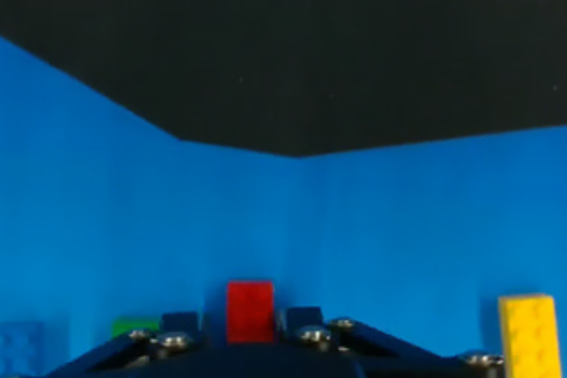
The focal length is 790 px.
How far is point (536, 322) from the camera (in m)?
0.273
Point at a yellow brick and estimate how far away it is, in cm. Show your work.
Location: (531, 345)
Endpoints: (505, 347), (557, 341)
Size in pixels = sqrt((557 - 505)**2 + (347 - 341)**2) = 52 px
Real size ~ 1.8 cm
Depth = focal length * real size / size in pixels = 790 * 1.8 / 52 = 27.3 cm
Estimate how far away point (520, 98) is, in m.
0.287
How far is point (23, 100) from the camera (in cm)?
28.6
